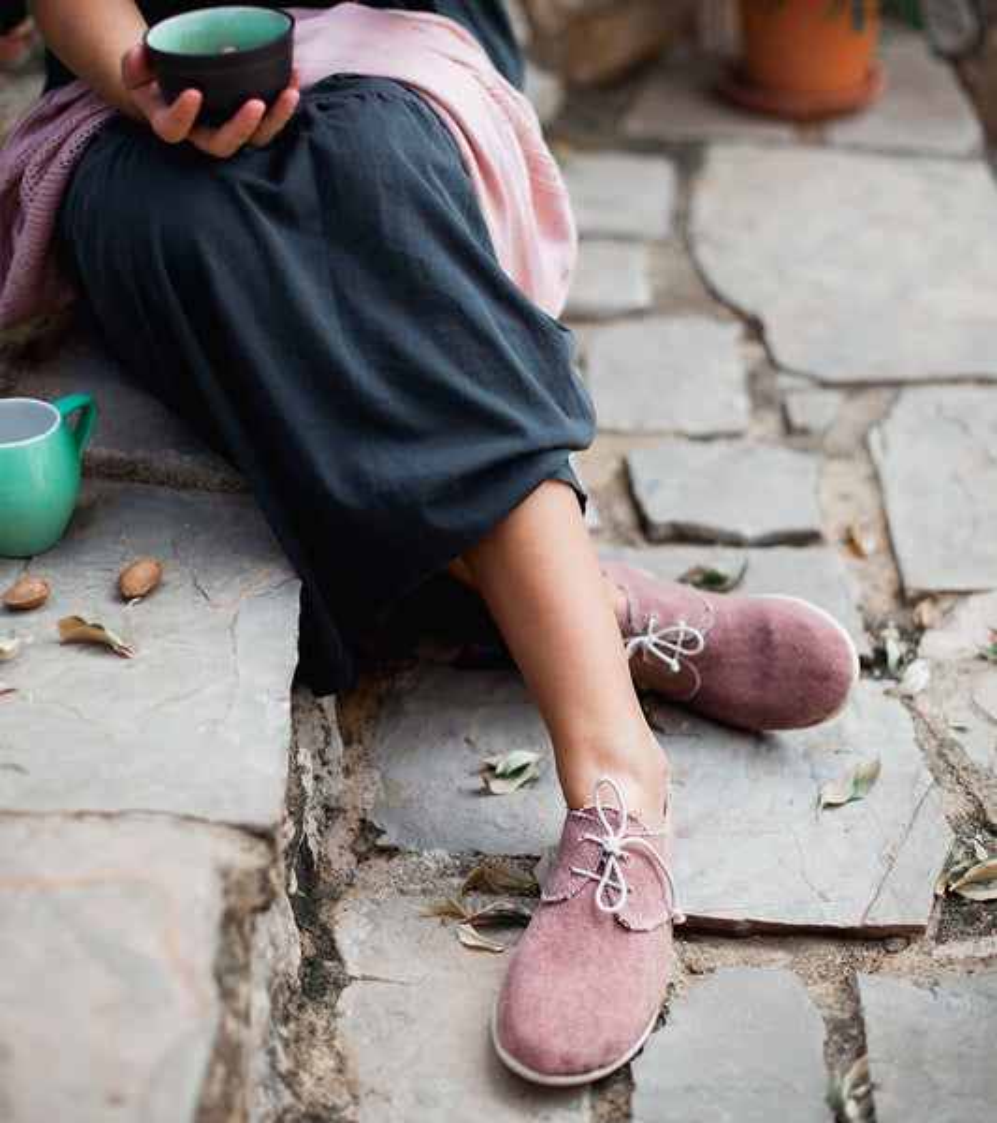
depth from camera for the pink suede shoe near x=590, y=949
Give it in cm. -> 114 centimetres
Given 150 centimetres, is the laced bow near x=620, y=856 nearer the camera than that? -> yes
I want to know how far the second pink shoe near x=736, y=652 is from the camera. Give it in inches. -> 52 inches
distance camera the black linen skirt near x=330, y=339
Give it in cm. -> 119 centimetres
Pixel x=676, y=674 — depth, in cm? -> 135 centimetres
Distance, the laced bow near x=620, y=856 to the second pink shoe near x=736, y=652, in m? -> 0.22 metres
